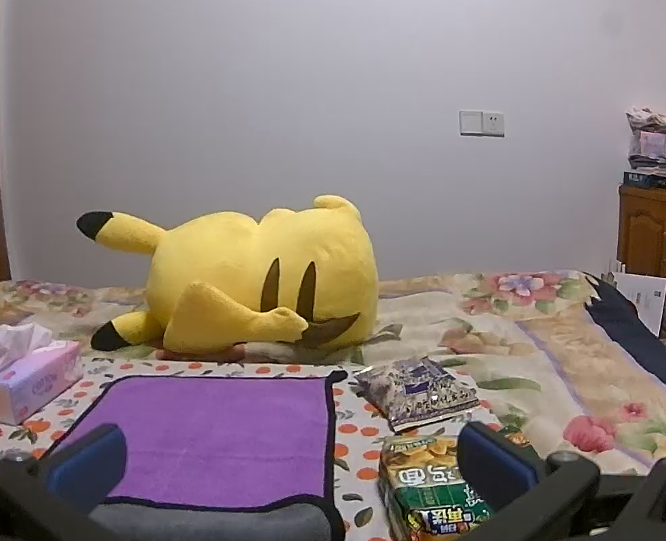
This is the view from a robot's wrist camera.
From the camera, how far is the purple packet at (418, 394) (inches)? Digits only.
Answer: 21.6
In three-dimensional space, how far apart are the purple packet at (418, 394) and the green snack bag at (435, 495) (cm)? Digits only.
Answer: 20.8
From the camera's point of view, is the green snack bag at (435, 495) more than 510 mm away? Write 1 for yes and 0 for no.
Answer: 0
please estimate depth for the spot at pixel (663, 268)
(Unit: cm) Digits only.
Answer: 145.7
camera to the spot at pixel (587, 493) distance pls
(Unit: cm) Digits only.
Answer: 7.6
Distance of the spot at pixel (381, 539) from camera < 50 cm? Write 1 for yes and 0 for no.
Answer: 1
